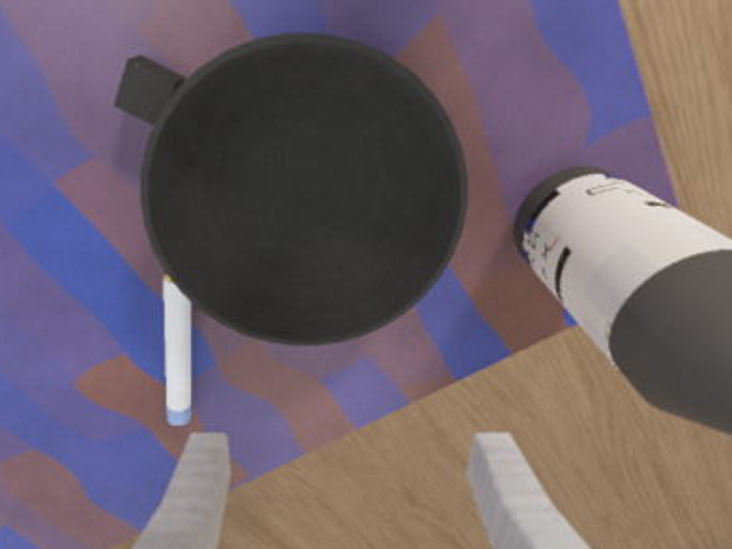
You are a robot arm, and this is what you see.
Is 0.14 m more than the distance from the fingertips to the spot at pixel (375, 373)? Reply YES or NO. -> NO
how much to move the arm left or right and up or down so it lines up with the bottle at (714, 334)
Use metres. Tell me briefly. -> 0.112 m to the right and 0.015 m up.
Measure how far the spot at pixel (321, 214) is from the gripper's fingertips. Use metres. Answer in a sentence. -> That's about 0.154 m.
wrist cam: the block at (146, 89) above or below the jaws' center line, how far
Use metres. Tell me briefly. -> About 0.073 m up.
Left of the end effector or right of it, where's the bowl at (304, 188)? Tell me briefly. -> Left for the bowl at (304, 188).
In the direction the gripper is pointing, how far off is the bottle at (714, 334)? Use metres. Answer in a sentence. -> The bottle at (714, 334) is 0.032 m ahead.
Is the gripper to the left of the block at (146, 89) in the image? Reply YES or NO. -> NO
